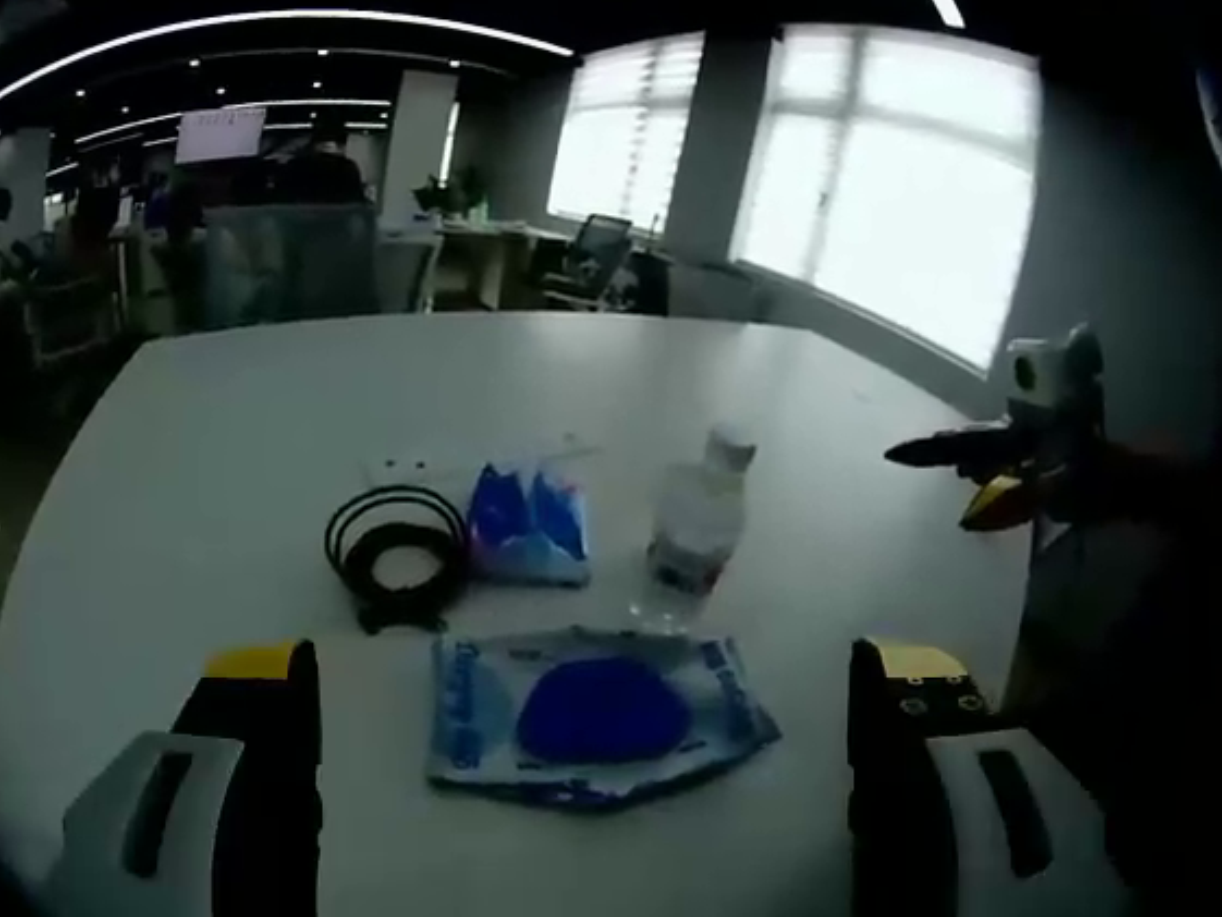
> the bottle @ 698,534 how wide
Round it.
6 cm
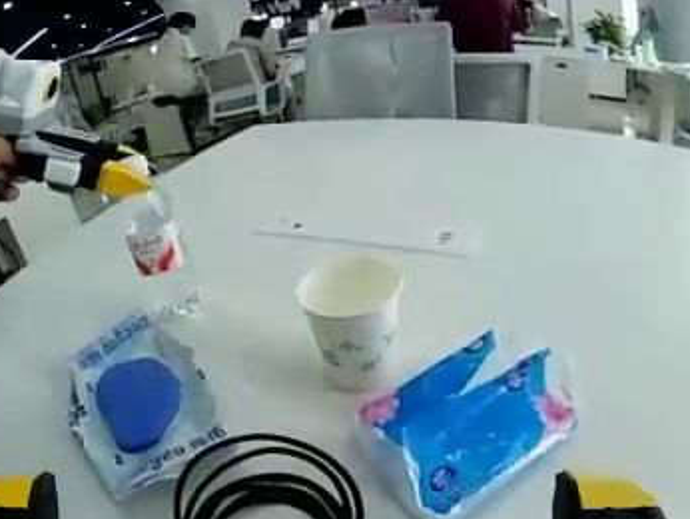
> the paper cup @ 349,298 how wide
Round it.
6 cm
